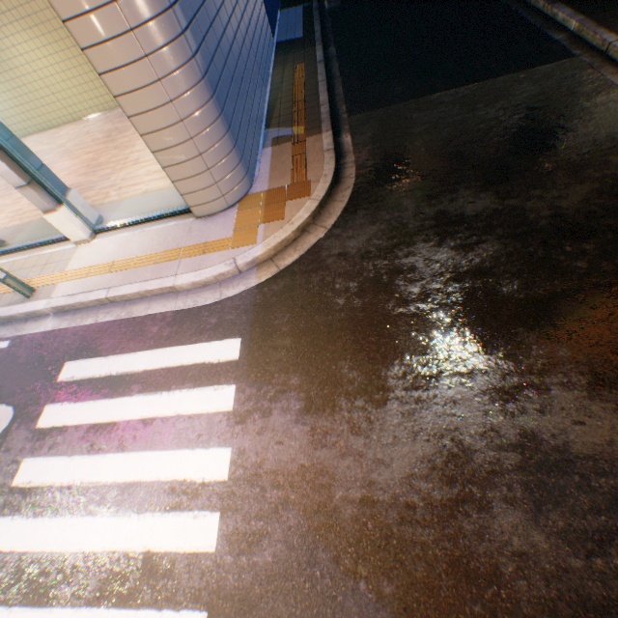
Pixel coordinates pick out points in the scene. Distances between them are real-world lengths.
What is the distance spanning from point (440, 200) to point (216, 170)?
3936 mm

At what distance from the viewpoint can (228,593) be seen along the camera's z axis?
2990 mm

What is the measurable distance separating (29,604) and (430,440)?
468 centimetres

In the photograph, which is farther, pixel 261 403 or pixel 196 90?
pixel 196 90

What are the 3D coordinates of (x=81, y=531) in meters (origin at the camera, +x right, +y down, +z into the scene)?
(-2.68, 2.62, 3.64)

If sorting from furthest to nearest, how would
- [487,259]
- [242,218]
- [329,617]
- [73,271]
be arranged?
[73,271] → [242,218] → [487,259] → [329,617]

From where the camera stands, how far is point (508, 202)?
4.81 m

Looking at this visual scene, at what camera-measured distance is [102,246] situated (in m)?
6.53

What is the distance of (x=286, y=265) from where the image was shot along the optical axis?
17.1 feet

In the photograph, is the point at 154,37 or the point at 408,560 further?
the point at 154,37

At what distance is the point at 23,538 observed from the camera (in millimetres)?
3762

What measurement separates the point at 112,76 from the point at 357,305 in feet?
15.1

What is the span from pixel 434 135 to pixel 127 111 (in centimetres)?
548

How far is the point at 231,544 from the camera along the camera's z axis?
3207 mm

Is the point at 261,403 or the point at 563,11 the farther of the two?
the point at 563,11

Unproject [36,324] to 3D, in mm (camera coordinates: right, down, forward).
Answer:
(-5249, 307, 5945)

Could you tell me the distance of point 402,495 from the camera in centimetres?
308

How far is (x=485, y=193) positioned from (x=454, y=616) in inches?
210

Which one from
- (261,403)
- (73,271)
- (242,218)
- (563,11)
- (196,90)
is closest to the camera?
(261,403)

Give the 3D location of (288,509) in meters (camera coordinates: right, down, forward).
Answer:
(-0.22, 2.11, 3.26)

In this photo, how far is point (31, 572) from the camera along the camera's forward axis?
11.6 ft

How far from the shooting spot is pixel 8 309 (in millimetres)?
6109

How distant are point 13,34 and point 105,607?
14978 mm
